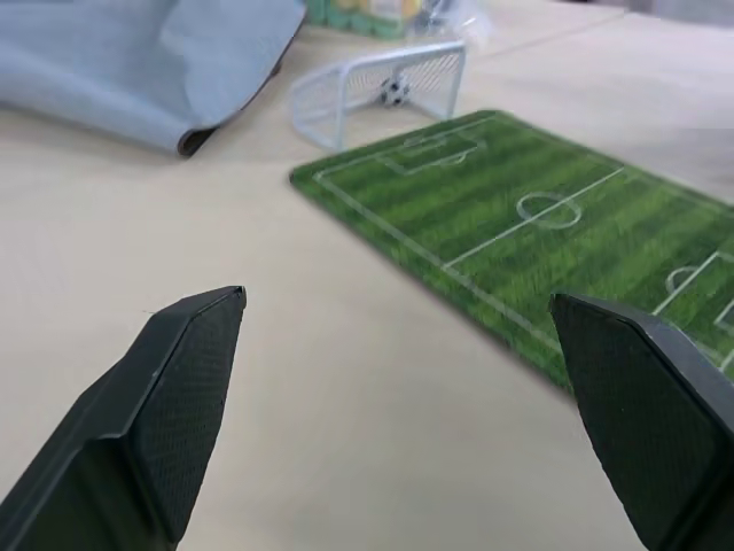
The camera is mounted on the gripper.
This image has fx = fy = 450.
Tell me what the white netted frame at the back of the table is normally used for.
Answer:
It is a miniature goal, used as a target to shoot a ball into during a toy game.
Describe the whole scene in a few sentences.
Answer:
Two dark gripper fingers are open above a pale tabletop. Beyond them lies a green mat printed with white pitch markings, with a small white goal and a black-and-white ball behind it. A blue-grey sheet of material with a curled edge is at the upper left, and a blurry package with green and yellow contents is in the background.
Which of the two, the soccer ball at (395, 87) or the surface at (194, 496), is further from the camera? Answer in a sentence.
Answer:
Of the soccer ball at (395, 87) and the surface at (194, 496), the one farther from the camera is the soccer ball at (395, 87).
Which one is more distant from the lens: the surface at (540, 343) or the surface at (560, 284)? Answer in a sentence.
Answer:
Ranking the surface at (540, 343) and the surface at (560, 284) by depth, the farther comes out as the surface at (560, 284).
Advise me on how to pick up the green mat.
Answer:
Pinch it by an edge or corner and lift slowly, since it is flat and lies flush against the table.
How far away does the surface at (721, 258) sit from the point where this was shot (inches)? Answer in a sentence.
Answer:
In this image, the depth of the surface at (721, 258) is roughly 8.6 inches.
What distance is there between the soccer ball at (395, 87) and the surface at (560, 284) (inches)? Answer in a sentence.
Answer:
From the soccer ball at (395, 87) to the surface at (560, 284) it is 9.0 inches.
